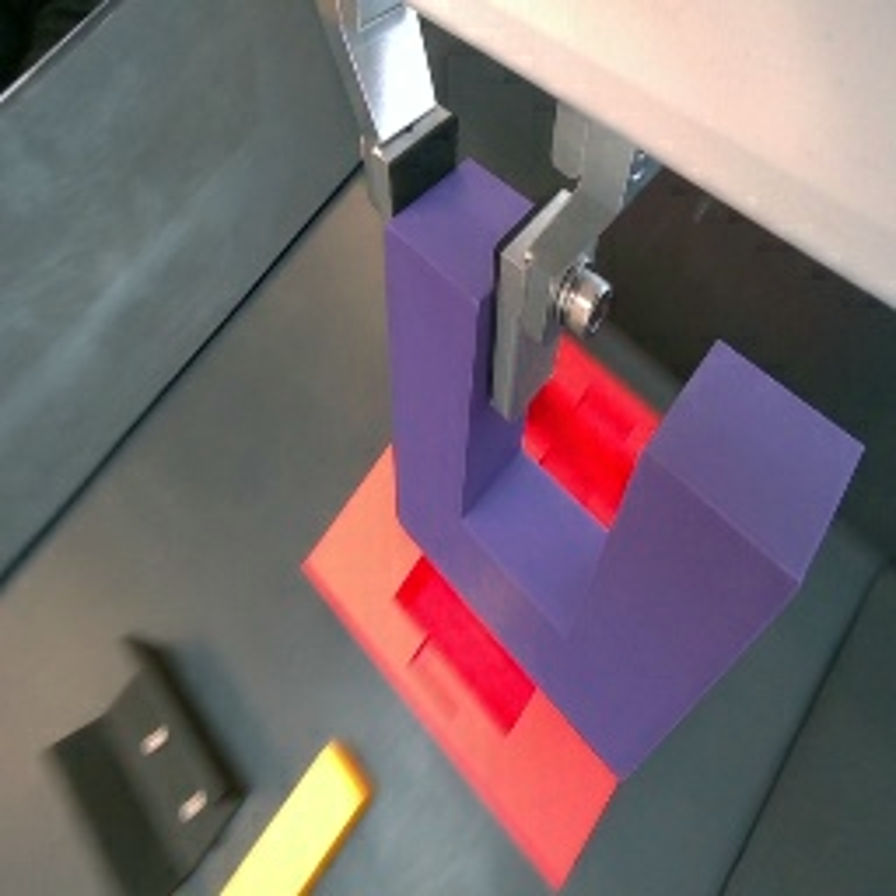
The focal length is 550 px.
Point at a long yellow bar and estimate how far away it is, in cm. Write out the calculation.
Pixel: (327, 799)
Edges: (275, 815), (329, 853)
Size in the image = √((329 - 275)² + (853 - 815)²) = 66 px
Actual size ≈ 4.2 cm
Distance = focal length · actual size / size in the image = 550 · 4.2 / 66 = 35.0 cm
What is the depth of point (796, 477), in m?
0.099
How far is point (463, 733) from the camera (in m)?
0.352
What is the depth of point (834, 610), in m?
0.399
